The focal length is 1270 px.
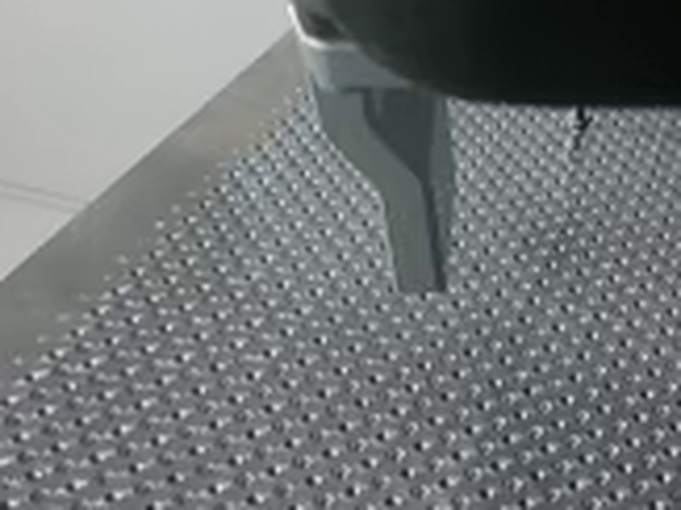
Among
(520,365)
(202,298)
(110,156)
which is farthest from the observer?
(110,156)

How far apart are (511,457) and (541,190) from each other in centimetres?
26.2

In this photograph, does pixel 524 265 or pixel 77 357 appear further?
pixel 524 265

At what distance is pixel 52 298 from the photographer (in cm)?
73.9

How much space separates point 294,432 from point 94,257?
193 millimetres

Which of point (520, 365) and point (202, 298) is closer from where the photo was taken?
point (520, 365)

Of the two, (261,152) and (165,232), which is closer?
(165,232)

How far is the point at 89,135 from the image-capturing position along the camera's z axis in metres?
1.985

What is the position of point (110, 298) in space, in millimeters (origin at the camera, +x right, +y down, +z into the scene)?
(-125, 24, 739)

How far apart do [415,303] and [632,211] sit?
18.1 cm

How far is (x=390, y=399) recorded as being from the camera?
665mm

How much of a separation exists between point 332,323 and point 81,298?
138 mm

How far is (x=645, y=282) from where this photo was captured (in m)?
0.754

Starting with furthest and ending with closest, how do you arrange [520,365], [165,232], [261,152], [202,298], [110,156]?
[110,156]
[261,152]
[165,232]
[202,298]
[520,365]

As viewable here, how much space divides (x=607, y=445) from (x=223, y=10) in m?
1.230

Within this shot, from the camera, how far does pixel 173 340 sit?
70.9cm

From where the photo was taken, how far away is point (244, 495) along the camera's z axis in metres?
0.611

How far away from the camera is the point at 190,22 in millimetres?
1789

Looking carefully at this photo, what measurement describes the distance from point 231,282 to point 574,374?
206mm

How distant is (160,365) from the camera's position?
2.267 feet

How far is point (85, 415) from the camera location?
2.160ft

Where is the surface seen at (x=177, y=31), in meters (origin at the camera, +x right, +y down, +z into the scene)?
(-0.220, -0.308, 1.807)

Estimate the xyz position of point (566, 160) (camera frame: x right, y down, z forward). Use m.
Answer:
(0.156, -0.066, 0.875)
